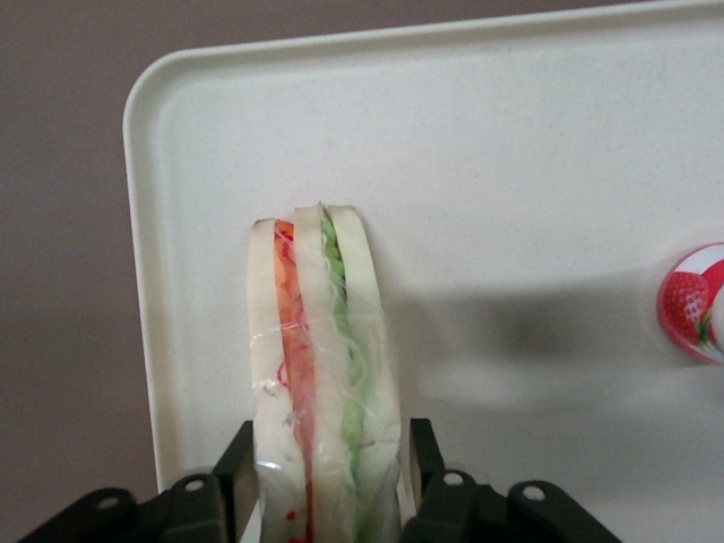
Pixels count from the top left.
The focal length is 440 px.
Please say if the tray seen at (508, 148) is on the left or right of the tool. Right
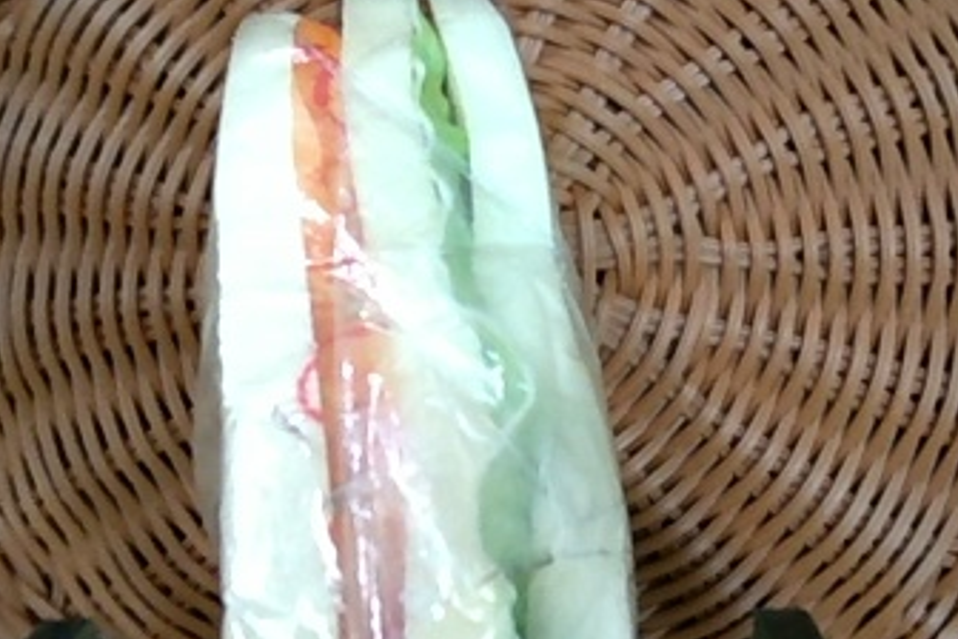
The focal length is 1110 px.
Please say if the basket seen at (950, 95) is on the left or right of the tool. Right
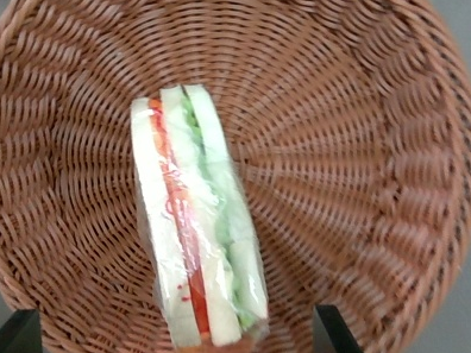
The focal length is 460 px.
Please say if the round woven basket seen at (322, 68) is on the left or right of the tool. Right
